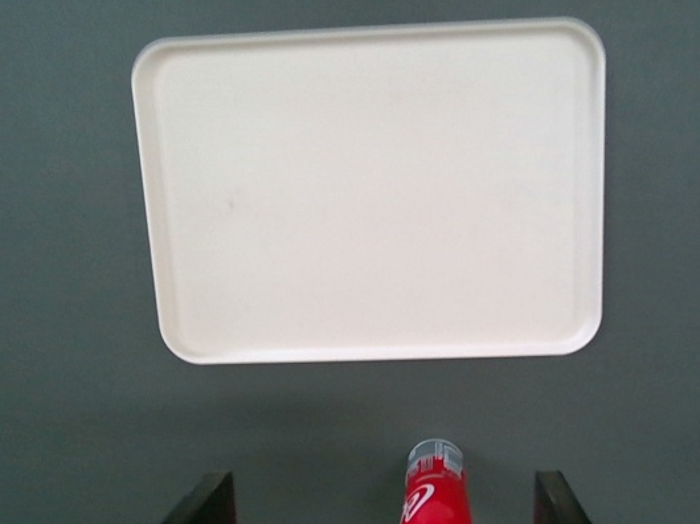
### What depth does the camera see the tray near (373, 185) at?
About 42.7 cm.

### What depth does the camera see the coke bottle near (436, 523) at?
About 34.2 cm.

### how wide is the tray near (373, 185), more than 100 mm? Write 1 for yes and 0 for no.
1

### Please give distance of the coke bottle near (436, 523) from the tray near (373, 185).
approx 26.5 cm

